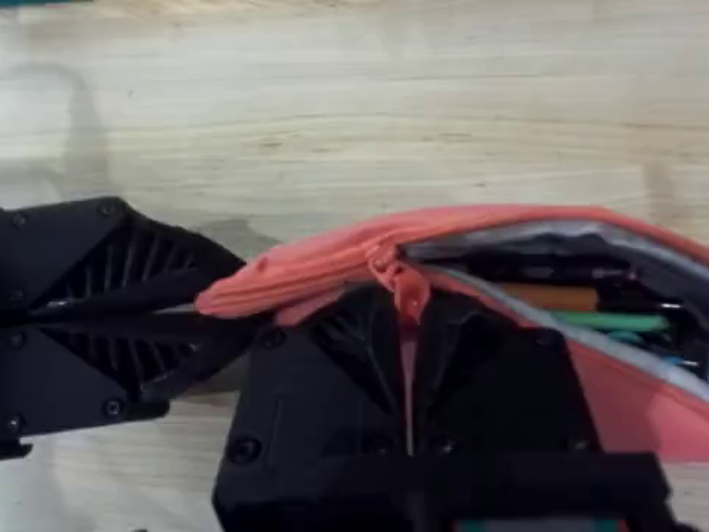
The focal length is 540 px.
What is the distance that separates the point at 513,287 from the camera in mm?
224

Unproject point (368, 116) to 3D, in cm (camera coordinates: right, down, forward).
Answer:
(0.8, -8.2, 29.5)

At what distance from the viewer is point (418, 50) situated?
290 mm

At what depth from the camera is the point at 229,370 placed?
0.302 m

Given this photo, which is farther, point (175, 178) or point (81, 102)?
point (81, 102)

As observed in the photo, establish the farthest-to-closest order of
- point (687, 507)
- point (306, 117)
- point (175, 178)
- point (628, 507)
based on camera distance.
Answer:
1. point (175, 178)
2. point (306, 117)
3. point (687, 507)
4. point (628, 507)

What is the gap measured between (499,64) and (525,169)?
0.192 ft

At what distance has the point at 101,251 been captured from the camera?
0.731ft

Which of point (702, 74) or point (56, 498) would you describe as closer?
point (702, 74)

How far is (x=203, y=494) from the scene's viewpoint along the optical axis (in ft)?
0.980

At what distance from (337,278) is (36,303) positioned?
0.114m

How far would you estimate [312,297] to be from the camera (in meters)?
0.215

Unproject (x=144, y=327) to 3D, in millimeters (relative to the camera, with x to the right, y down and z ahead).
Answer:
(-82, 24, 223)

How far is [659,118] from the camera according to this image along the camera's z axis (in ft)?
0.816

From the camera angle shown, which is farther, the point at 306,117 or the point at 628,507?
the point at 306,117

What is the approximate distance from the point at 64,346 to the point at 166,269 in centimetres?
4.5

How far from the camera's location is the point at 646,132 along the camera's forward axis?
0.821 ft

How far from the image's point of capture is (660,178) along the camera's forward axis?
246 mm

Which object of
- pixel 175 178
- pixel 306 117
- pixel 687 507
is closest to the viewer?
pixel 687 507

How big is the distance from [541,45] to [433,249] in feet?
0.475

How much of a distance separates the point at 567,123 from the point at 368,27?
0.123m

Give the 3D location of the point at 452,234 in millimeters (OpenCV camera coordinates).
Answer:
(36, -12, 194)

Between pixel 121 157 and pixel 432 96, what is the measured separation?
19.0 centimetres
